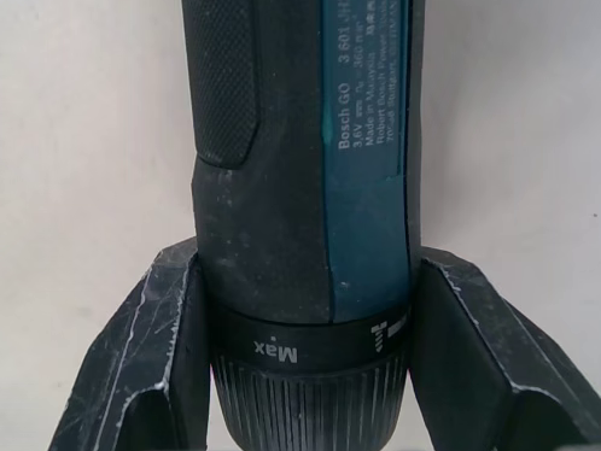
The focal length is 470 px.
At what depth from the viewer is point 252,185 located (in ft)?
0.22

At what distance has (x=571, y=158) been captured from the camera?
0.297ft

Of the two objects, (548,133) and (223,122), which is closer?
(223,122)

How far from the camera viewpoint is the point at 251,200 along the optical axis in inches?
2.71

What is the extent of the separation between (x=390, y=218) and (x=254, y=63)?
0.100 feet

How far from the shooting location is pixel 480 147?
9.1cm

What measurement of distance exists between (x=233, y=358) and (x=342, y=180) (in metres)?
0.04

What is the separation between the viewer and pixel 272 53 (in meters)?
0.06

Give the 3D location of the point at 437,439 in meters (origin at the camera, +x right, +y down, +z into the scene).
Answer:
(0.023, 0.037, 0.084)

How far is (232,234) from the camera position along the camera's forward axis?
7.2 cm

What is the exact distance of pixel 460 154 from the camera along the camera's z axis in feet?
0.30

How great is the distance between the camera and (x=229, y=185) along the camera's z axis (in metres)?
0.07

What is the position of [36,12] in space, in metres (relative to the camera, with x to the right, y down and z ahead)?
(-0.051, -0.041, 0.086)

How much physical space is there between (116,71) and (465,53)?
0.213 feet

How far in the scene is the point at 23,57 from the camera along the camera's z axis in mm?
88

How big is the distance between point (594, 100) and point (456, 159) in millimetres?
25

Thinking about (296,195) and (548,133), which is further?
(548,133)

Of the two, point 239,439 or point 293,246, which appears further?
point 239,439

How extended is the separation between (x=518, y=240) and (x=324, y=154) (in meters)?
0.05

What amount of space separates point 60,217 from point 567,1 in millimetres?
106

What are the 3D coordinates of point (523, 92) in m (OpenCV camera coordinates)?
(0.040, -0.024, 0.086)
